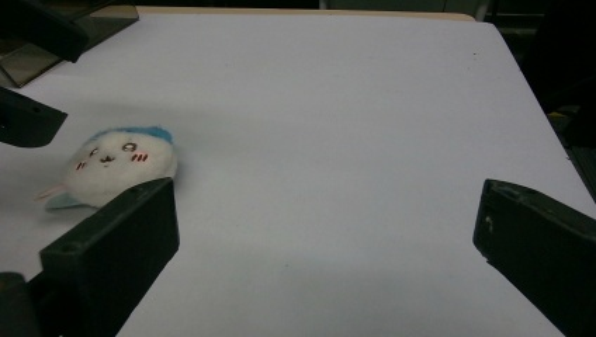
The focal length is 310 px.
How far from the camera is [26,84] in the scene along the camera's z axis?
31.4 cm

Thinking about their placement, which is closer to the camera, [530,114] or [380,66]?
[530,114]

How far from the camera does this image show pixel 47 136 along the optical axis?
0.451 feet

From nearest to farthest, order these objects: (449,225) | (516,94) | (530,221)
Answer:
(530,221) < (449,225) < (516,94)

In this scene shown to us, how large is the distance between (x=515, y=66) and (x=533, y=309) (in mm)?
243

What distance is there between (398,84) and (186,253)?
221mm

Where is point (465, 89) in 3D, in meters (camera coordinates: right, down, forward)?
(0.146, -0.069, 0.262)

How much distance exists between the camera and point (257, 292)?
144 mm

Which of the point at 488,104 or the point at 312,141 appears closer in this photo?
the point at 312,141

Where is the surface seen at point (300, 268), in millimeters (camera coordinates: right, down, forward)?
(2, 50, 151)

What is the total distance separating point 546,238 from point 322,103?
0.674 ft

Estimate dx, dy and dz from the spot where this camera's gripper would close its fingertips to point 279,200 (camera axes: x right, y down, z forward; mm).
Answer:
(-20, 10, 72)

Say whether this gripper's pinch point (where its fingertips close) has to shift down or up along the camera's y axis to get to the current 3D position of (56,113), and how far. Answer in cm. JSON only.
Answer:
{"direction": "up", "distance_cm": 3.4}

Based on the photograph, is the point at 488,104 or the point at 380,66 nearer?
the point at 488,104

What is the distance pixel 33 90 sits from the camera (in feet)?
0.999

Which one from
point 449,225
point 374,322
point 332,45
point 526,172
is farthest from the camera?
point 332,45

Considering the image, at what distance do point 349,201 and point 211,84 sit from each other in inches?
7.33

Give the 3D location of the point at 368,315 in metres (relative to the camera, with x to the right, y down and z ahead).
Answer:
(0.032, 0.065, 0.134)

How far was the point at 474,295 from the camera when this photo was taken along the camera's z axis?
0.138 meters

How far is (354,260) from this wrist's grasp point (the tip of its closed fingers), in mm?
59

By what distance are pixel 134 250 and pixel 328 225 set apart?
0.114m

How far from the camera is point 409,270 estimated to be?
0.485 ft

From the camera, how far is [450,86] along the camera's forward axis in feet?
0.872

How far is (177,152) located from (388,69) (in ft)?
0.681

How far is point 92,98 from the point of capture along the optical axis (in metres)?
0.286

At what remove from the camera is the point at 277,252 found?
0.522 feet

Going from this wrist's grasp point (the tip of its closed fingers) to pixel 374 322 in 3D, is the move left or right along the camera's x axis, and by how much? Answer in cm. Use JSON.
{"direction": "right", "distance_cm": 2.5}
